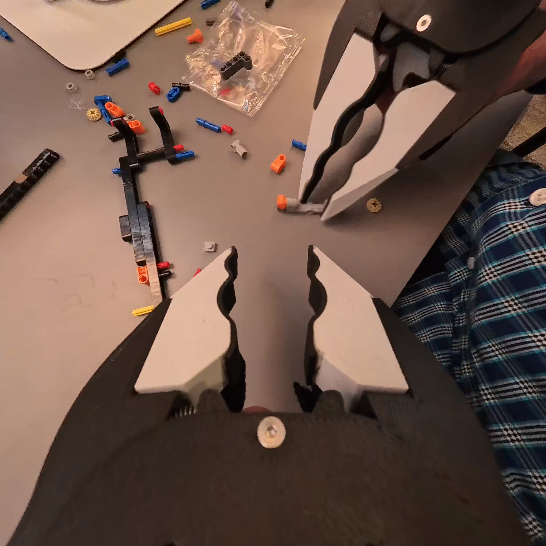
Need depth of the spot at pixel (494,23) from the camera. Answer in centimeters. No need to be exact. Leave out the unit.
10
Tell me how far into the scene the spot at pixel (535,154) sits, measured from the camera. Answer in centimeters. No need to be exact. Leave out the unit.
103
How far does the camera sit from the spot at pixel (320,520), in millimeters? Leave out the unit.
38
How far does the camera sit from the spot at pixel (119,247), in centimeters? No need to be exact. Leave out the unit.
19
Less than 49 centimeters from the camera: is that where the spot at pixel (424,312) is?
Yes.
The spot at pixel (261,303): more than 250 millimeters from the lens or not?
No.
